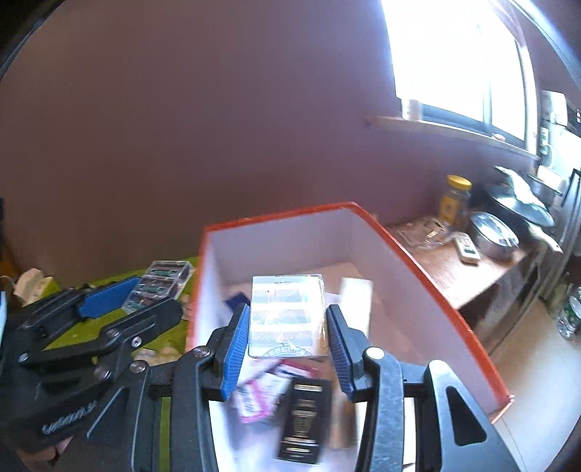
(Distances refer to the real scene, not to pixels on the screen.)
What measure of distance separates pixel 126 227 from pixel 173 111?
251 mm

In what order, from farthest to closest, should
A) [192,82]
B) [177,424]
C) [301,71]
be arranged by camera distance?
[301,71]
[192,82]
[177,424]

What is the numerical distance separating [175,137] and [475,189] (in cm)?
93.6

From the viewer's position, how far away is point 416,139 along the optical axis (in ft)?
1.489

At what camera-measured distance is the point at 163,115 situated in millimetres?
305

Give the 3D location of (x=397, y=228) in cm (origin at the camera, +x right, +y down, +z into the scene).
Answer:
(30.2, -5.4, 55.7)

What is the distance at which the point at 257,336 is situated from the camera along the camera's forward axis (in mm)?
100

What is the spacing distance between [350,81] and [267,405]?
0.545m

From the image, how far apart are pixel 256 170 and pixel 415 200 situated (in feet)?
1.442

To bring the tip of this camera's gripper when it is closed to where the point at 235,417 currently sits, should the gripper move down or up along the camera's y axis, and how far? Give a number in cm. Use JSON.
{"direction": "down", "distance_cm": 14.2}

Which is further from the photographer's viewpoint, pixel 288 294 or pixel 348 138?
pixel 348 138

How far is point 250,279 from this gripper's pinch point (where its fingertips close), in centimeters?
24.6

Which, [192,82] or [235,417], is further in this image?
[192,82]

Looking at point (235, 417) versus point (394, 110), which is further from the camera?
point (394, 110)

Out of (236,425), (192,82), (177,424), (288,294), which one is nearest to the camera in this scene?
(177,424)

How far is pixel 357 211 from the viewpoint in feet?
1.041

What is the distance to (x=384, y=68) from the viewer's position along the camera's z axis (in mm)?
349

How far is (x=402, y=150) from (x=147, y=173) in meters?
0.568

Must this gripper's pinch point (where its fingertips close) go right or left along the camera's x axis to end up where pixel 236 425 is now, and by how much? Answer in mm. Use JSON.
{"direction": "left", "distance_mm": 53}

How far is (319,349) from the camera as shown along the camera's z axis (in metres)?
0.097

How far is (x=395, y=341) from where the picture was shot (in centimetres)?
24.3

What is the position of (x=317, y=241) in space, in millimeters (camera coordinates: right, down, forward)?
(49, -10, 349)

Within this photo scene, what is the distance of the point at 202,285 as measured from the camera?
214 millimetres

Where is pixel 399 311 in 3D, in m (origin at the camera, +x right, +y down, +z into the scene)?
(0.143, 0.079, 0.248)

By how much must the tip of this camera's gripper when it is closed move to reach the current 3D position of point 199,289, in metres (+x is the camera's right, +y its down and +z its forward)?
(-0.085, 0.004, 0.076)

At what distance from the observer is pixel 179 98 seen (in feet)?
0.980

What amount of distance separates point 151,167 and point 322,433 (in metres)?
0.464
